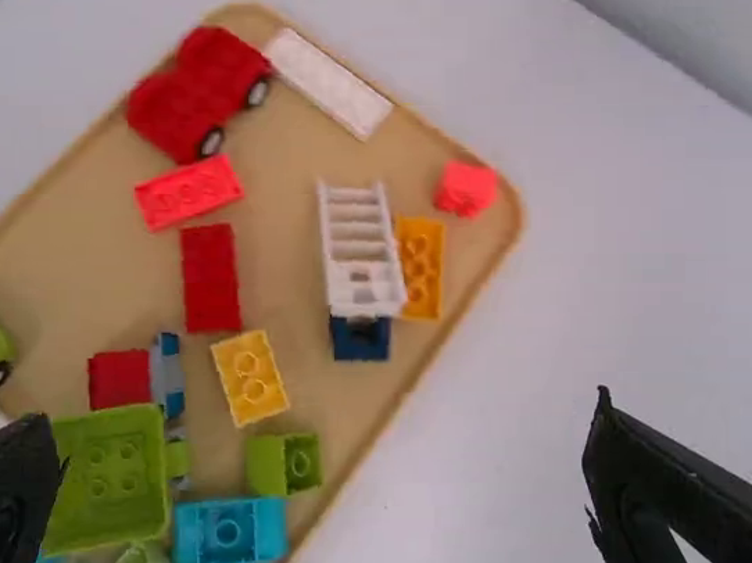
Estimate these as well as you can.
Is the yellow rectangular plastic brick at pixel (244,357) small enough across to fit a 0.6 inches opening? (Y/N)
N

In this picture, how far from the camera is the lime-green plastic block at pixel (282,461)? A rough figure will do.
11 inches

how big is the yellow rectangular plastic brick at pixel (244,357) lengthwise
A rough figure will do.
2 inches

